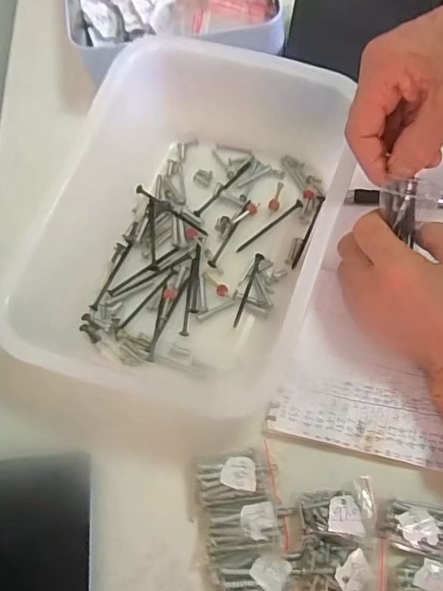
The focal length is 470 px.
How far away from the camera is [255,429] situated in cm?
35.5

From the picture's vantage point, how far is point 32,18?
0.613 m

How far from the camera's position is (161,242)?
0.449 meters

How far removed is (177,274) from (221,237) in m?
0.050

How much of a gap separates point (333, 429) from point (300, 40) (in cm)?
40.6

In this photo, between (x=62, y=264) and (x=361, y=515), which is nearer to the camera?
(x=361, y=515)

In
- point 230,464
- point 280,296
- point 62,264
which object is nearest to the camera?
point 230,464

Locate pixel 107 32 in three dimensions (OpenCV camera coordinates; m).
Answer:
(-0.097, -0.238, 0.556)

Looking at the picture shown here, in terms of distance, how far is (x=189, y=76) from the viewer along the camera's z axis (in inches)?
17.93

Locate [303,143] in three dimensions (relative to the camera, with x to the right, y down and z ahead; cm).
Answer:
(7.7, -12.7, 44.9)

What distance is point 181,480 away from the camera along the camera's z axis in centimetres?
35.5

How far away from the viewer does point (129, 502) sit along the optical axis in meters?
0.355

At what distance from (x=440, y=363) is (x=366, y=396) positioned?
2.55 inches

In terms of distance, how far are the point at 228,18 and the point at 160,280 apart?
280 mm

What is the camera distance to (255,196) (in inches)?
17.65

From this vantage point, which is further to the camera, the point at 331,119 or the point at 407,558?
the point at 331,119

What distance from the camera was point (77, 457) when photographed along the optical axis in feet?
1.239

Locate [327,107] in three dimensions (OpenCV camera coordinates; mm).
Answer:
(91, -146, 416)

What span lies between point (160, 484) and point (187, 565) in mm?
65

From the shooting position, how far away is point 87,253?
1.501 feet

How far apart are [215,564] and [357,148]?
0.298 m

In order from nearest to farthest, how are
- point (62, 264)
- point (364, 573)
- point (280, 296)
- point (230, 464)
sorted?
point (364, 573) → point (230, 464) → point (280, 296) → point (62, 264)

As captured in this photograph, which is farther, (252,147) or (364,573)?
(252,147)
